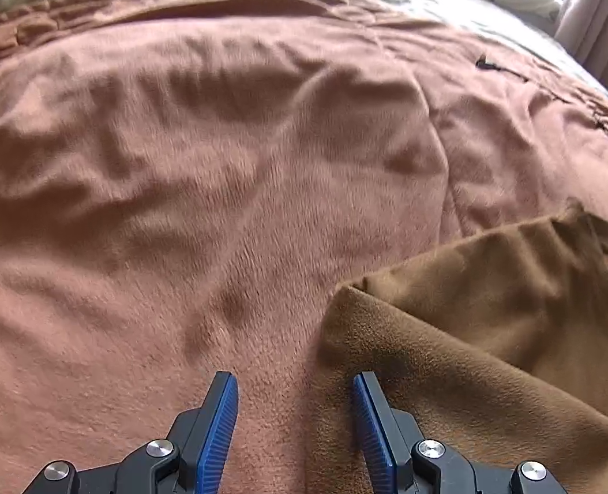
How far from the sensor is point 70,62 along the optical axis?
0.638ft

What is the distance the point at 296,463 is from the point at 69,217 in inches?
6.05

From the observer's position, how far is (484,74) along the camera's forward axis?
300 millimetres

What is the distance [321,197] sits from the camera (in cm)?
17.6

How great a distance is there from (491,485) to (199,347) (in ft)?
0.36

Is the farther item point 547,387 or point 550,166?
point 550,166

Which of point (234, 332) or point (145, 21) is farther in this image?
point (145, 21)

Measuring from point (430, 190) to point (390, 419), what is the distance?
13.4 cm

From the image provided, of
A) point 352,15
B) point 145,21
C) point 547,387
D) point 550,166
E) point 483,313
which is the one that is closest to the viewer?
point 547,387

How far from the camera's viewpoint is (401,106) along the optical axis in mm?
211

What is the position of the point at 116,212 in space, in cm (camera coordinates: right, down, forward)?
(-9.0, -1.9, 15.6)

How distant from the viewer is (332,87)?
20.7cm

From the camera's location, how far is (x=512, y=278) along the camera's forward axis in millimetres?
149

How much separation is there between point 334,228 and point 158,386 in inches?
4.11

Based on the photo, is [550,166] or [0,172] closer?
[0,172]

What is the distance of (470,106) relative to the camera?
0.22 meters

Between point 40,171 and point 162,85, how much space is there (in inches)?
3.51

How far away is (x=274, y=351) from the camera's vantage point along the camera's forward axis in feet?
0.44

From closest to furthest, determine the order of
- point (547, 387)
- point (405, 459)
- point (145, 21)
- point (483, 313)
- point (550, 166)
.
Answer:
1. point (405, 459)
2. point (547, 387)
3. point (483, 313)
4. point (550, 166)
5. point (145, 21)

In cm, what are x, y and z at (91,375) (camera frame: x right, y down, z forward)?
(-8.4, 4.9, 11.5)

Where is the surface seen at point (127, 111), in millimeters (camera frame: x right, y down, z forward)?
(-100, -82, 179)

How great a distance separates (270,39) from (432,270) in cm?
19.9

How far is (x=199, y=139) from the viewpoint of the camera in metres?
0.18
